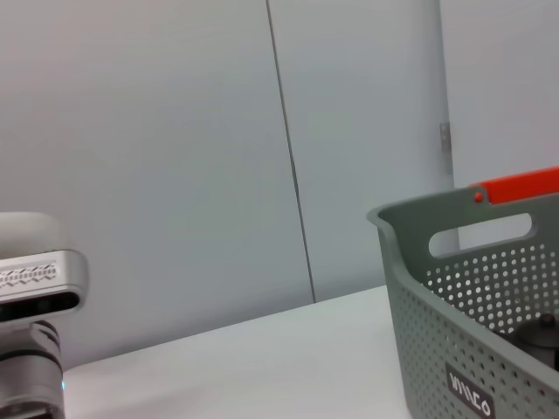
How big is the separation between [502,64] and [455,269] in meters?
0.311

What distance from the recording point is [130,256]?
75.6 cm

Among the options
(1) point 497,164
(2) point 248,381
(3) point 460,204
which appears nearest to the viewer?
(3) point 460,204

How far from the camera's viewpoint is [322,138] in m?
0.793

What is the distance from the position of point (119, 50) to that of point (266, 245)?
34.2cm

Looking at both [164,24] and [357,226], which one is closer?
[164,24]

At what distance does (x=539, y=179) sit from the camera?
0.528m

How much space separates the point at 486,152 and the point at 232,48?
382 millimetres

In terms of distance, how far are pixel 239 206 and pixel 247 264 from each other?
0.300 feet

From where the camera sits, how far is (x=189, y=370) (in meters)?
0.664

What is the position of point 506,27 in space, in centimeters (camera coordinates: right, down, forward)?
(27.5, -23.0, 66.5)

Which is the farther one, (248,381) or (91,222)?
(91,222)

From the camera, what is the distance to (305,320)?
0.749 m

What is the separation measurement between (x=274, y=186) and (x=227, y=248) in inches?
4.59

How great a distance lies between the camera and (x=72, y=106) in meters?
0.701

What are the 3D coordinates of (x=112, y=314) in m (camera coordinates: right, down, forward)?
(-0.248, 0.147, 0.764)

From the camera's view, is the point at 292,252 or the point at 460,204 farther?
the point at 292,252

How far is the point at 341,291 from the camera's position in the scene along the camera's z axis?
84.9 centimetres

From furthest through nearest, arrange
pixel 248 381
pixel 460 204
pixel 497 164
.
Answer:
pixel 497 164 > pixel 248 381 > pixel 460 204

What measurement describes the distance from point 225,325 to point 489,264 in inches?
16.54

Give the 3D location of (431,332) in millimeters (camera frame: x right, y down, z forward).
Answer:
(105, 86, 382)

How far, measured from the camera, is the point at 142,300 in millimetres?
771

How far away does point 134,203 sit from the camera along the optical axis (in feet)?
2.442
